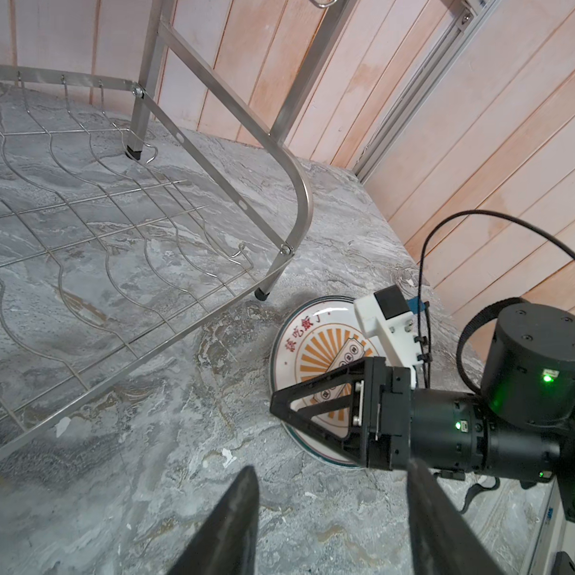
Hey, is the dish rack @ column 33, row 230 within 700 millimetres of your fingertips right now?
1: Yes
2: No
1: Yes

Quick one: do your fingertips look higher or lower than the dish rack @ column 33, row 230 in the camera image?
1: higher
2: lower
2: lower

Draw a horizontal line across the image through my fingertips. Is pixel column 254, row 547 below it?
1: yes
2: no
1: yes

